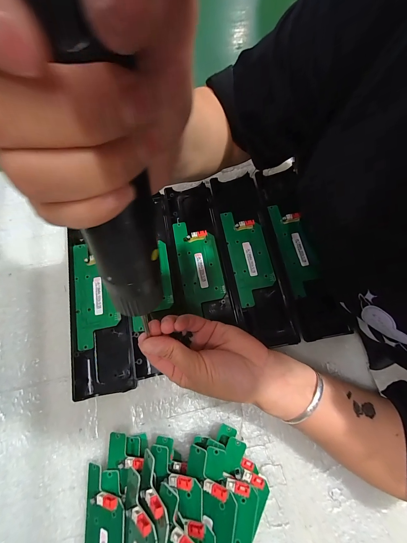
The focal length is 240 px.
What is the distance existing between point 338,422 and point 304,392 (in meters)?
0.040

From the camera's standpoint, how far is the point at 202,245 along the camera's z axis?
12.99 inches

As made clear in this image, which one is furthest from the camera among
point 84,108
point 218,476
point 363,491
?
point 363,491

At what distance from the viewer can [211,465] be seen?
226 millimetres

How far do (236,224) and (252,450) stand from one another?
276mm

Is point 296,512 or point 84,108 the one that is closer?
point 84,108

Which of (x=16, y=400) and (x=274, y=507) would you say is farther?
(x=16, y=400)

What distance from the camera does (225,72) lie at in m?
0.268

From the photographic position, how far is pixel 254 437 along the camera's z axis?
268 mm

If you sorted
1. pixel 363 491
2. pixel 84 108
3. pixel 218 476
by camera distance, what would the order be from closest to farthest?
pixel 84 108
pixel 218 476
pixel 363 491

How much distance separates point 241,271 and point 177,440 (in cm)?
21.5

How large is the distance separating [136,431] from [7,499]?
0.485ft

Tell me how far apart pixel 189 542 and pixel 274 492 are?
0.382 ft

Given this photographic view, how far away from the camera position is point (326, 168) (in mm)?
320

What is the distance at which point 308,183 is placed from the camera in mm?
334

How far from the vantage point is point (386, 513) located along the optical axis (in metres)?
0.245

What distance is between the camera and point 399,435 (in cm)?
21.0

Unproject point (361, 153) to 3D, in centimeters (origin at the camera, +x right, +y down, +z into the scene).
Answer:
(19.4, -14.5, 30.1)

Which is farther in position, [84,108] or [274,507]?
[274,507]

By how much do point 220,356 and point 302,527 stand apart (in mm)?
217

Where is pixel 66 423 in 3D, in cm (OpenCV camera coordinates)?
(-15.8, 17.6, 26.6)

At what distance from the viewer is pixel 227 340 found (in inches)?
8.84

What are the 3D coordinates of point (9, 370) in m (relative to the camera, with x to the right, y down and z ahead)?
(-0.238, 0.121, 0.283)
